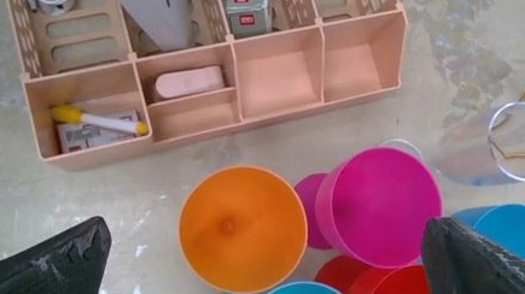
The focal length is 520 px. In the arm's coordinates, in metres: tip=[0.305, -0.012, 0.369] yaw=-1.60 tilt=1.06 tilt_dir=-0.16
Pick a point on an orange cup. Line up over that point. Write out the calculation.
Orange cup: pixel (244, 217)
Where the gripper would land: (212, 243)
Error right in the picture ≈ 0.025 m
Error up in the picture ≈ 0.022 m
Picture right, in the arm's axes = (cos(yaw), sin(yaw)) = (cos(-1.60), sin(-1.60)) = (-0.029, -1.000)
Picture up, in the arm's axes = (-sin(yaw), cos(yaw)) = (1.000, -0.029)
Move = error right × picture right + error up × picture up = 0.025 × (-0.029, -1.000) + 0.022 × (1.000, -0.029) = (0.021, -0.026) m
Goal = tip + move = (0.305, -0.012) + (0.021, -0.026) = (0.326, -0.038) m
Distance to move = √(0.021² + (-0.026)²) = 0.033 m
Lined up to begin with (within 0.02 m)? 0.033 ≥ 0.02, so no
